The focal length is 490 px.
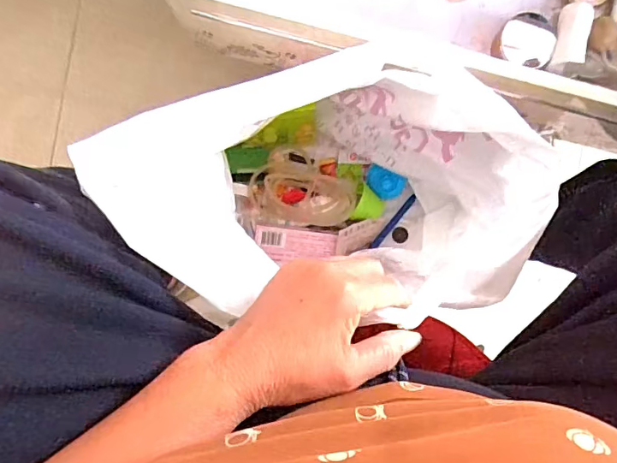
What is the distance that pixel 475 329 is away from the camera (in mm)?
704

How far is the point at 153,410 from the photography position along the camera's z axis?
28.7 cm

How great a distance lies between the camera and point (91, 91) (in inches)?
30.80

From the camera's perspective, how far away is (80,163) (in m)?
0.38

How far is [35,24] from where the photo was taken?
76.2 cm

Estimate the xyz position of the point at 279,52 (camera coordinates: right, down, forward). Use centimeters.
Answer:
(-3.0, -19.6, 54.5)

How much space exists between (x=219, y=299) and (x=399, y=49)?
264mm

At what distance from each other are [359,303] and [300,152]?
18.41 inches

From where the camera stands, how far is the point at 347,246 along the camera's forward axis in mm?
702

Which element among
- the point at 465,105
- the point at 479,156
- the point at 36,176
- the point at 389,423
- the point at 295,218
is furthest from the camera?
the point at 295,218

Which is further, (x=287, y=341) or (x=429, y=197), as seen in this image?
(x=429, y=197)

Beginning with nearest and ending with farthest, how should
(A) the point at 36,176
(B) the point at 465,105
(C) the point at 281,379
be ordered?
(C) the point at 281,379
(A) the point at 36,176
(B) the point at 465,105

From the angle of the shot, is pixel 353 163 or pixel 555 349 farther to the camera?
pixel 353 163

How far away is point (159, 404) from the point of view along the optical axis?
0.29 metres

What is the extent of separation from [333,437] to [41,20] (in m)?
0.79

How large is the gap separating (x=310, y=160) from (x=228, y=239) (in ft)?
1.08

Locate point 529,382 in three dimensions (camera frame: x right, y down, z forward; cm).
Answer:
(17.1, 11.6, 36.3)

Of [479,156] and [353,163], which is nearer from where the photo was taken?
[479,156]

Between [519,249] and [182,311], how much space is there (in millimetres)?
307

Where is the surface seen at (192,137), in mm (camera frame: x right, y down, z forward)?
(-107, -88, 470)

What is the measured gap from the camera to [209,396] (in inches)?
11.12

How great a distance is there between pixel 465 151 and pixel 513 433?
40.4 centimetres

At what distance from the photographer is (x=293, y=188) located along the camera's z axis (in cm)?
74.0
